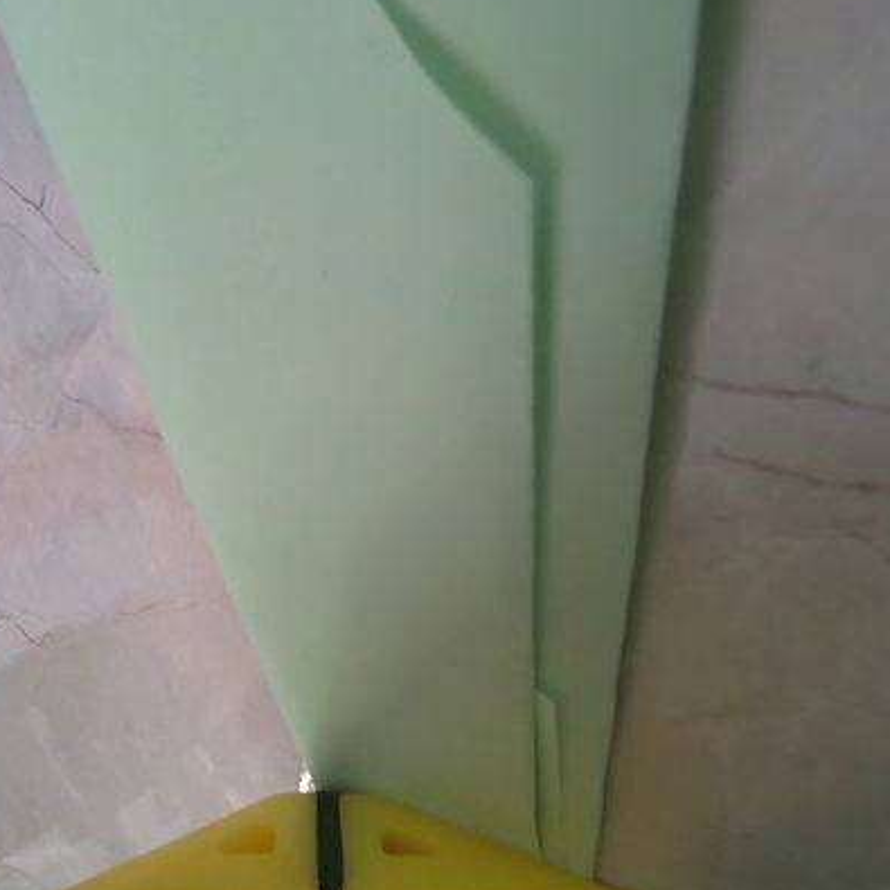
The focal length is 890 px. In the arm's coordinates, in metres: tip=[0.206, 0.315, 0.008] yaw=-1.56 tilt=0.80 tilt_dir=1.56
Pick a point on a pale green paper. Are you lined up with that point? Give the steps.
Pale green paper: at (309, 233)
Going straight down, the gripper lands at: (351, 829)
Gap right in the image ≈ -0.002 m
Gap up in the image ≈ 0.062 m
Image right, in the arm's axes = (cos(yaw), sin(yaw)) = (cos(-1.56), sin(-1.56)) = (0.011, -1.000)
Image up, in the arm's axes = (-sin(yaw), cos(yaw)) = (1.000, 0.011)
Move = gap right × image right + gap up × image up = -0.002 × (0.011, -1.000) + 0.062 × (1.000, 0.011) = (0.062, 0.003) m
Goal = tip + move = (0.206, 0.315) + (0.062, 0.003) = (0.268, 0.318) m
Distance to move = √(0.062² + 0.003²) = 0.062 m
Lined up (within 0.02 m)? 0.062 ≥ 0.02, so no
